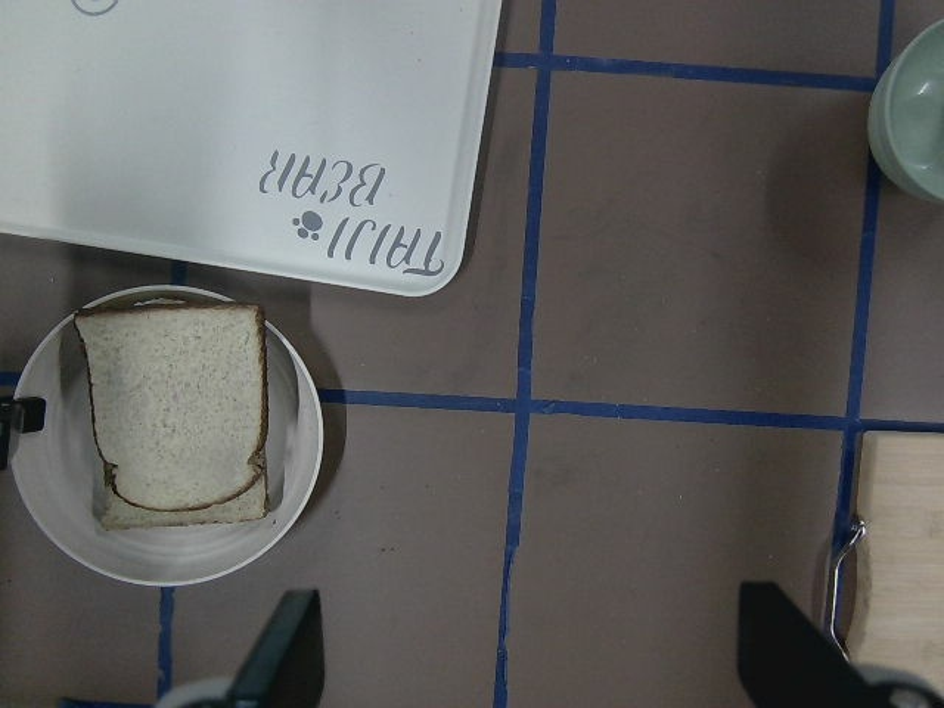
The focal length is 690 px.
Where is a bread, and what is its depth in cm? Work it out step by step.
Location: (174, 369)
Endpoints: (168, 304), (181, 522)
Span in pixels = √((181 − 168)² + (522 − 304)²) = 218 px
Actual span ≈ 14.4 cm
Depth = focal length × actual span ÷ span in pixels = 690 × 14.4 ÷ 218 = 45.6 cm
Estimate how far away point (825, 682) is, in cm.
11.0
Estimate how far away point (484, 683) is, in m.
0.500
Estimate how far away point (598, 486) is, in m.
0.491
